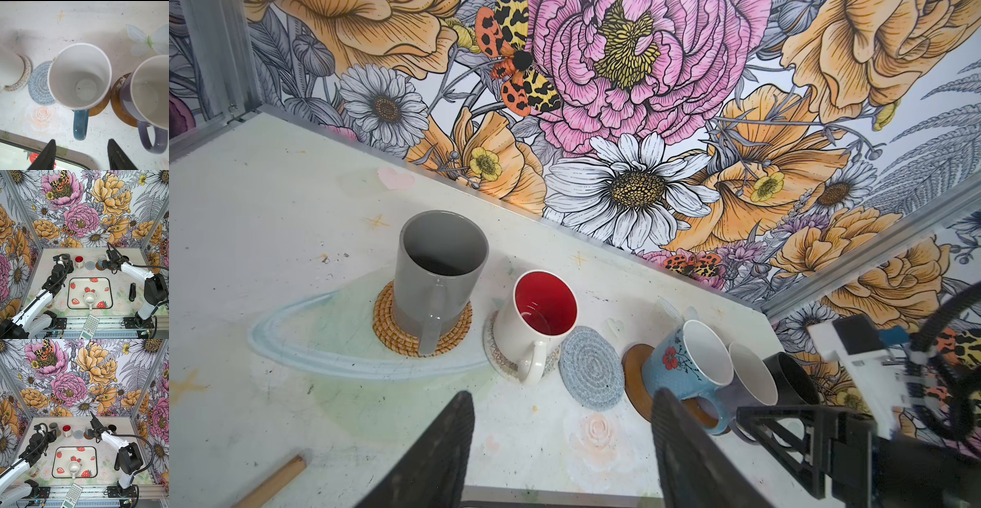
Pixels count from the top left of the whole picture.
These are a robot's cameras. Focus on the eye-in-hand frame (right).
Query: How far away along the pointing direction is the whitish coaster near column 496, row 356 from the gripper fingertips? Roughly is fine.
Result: roughly 19 cm
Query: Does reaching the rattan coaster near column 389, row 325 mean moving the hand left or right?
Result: left
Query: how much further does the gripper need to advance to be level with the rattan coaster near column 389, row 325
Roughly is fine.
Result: roughly 19 cm
